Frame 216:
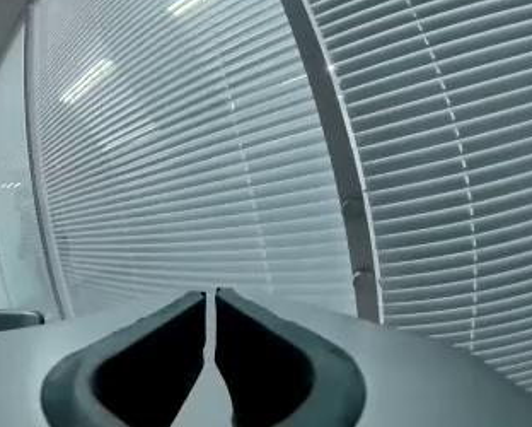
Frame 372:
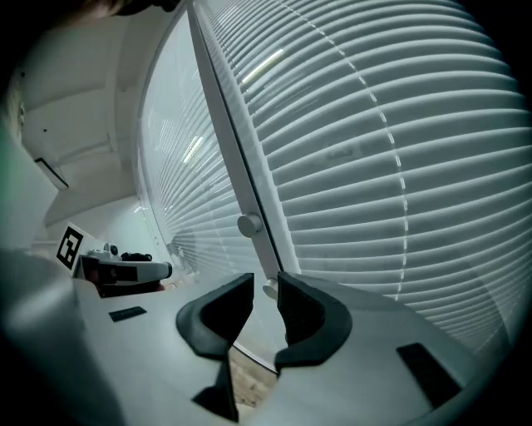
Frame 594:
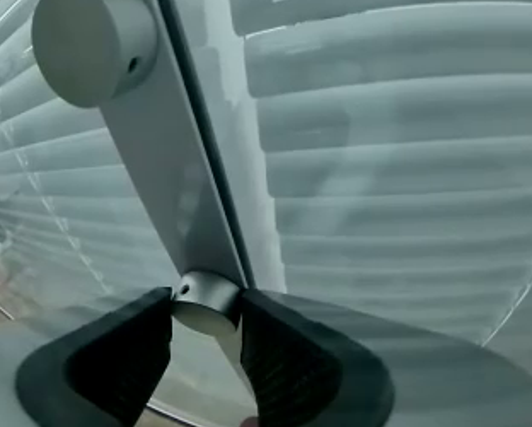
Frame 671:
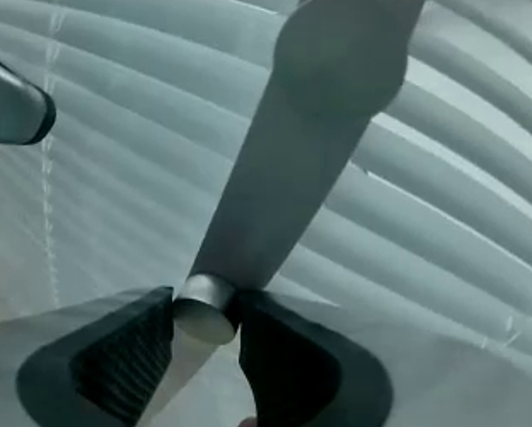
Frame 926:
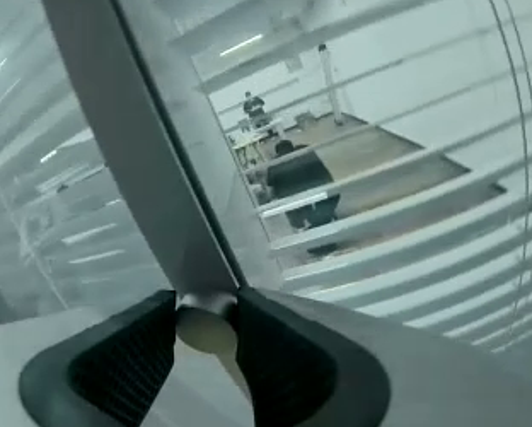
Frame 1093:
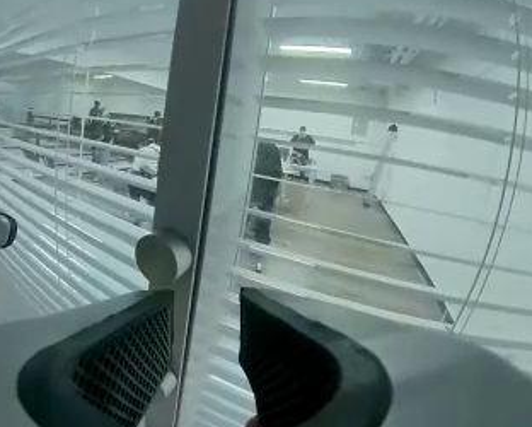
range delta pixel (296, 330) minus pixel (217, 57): -3.8 centimeters
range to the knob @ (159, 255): 13.8 centimeters
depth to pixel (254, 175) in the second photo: 16.2 centimeters
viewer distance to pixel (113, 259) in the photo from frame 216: 68.6 centimeters
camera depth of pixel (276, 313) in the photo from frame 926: 8.4 centimeters
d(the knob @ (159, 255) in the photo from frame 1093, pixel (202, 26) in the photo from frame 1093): 13.2 centimeters
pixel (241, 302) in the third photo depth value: 10.3 centimeters
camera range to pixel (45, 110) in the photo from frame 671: 7.0 centimeters
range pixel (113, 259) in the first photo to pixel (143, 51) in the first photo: 59.7 centimeters
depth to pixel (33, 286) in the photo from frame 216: 102.3 centimeters
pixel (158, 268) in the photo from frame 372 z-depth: 13.7 centimeters
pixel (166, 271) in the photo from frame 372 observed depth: 14.6 centimeters
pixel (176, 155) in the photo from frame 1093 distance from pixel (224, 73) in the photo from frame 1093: 5.3 centimeters
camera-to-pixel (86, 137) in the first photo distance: 65.2 centimeters
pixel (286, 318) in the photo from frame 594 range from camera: 8.4 centimeters
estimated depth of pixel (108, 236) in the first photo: 67.9 centimeters
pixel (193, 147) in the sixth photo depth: 13.2 centimeters
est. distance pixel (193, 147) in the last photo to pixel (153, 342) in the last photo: 9.6 centimeters
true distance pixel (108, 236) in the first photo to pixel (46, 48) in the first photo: 88.5 centimeters
